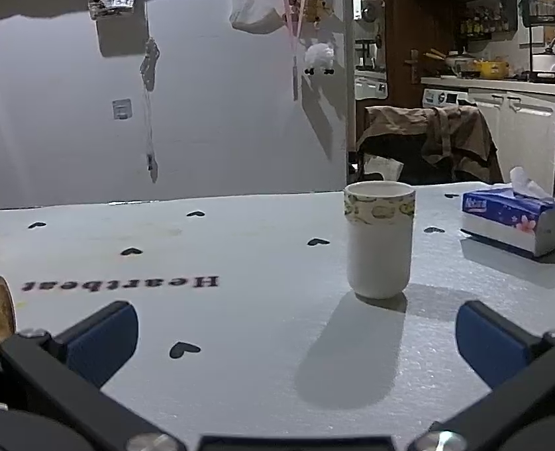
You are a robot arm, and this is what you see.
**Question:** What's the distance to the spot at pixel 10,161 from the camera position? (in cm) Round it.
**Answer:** Approx. 138 centimeters

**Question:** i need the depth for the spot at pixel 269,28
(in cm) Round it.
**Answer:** Approx. 135 centimeters

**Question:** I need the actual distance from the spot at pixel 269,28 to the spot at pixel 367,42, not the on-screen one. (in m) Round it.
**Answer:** Approx. 2.33 meters

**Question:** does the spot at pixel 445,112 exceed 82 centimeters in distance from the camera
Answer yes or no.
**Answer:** Yes

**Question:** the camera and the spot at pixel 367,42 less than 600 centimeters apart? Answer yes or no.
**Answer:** Yes

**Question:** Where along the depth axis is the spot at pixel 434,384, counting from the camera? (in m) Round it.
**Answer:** Approx. 0.32 meters

